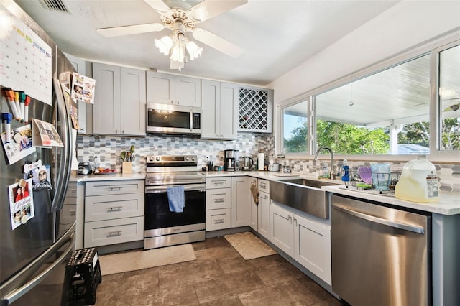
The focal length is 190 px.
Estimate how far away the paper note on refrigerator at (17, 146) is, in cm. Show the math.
Opposite edges: (13, 129), (22, 159)
Real span ≈ 14.0 cm
Span in pixels = √((22 - 13)² + (159 - 129)²) = 31 px
Depth = focal length × real span / span in pixels = 190 × 14.0 / 31 = 85.8 cm
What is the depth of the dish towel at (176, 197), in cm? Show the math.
Opposite edges: (175, 186), (176, 212)
Real span ≈ 34.1 cm
Span in pixels = √((176 - 175)² + (212 - 186)²) = 26 px
Depth = focal length × real span / span in pixels = 190 × 34.1 / 26 = 249.2 cm
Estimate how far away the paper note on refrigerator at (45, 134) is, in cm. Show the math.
Opposite edges: (32, 145), (63, 145)
Real span ≈ 16.2 cm
Span in pixels = 63 - 32 = 31 px
Depth = focal length × real span / span in pixels = 190 × 16.2 / 31 = 99.3 cm
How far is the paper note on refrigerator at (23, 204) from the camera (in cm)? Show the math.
Opposite edges: (20, 179), (24, 224)
Real span ≈ 20.4 cm
Span in pixels = √((24 - 20)² + (224 - 179)²) = 45 px
Depth = focal length × real span / span in pixels = 190 × 20.4 / 45 = 86.1 cm
